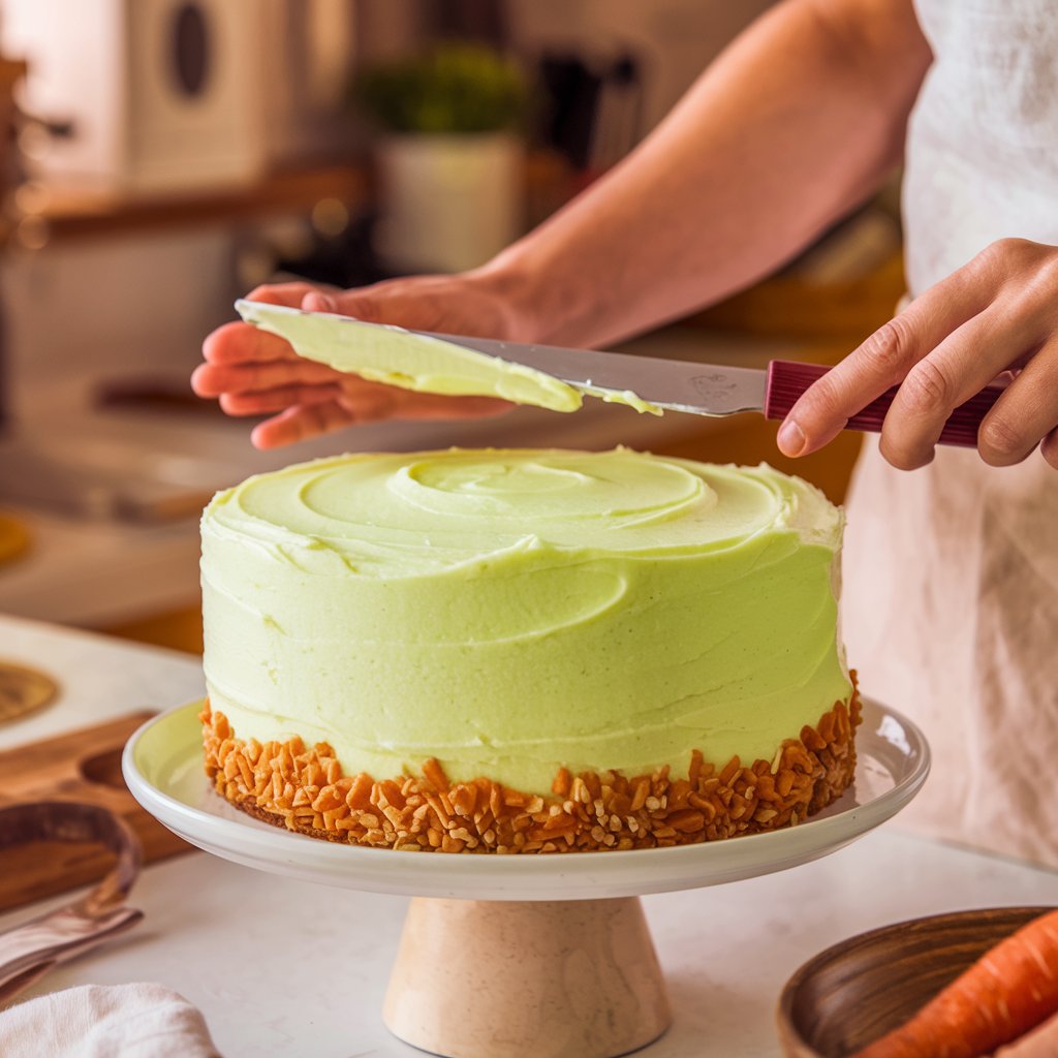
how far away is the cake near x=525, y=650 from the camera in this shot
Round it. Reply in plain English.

In this image, the depth of the cake near x=525, y=650 is roughly 82 cm.

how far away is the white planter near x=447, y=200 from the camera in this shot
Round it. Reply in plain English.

In this image, the depth of the white planter near x=447, y=200 is roughly 238 cm.

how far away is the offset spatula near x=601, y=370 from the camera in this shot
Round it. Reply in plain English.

In this image, the depth of the offset spatula near x=601, y=370 is roughly 88 cm.

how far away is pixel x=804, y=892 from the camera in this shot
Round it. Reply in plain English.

In this image, the depth of pixel x=804, y=892 is roughly 99 cm.

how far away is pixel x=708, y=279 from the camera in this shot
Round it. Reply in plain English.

In this image, the depth of pixel x=708, y=279 is roughly 117 cm.

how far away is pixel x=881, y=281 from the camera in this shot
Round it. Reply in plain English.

In this image, the depth of pixel x=881, y=281 is roughly 246 cm.

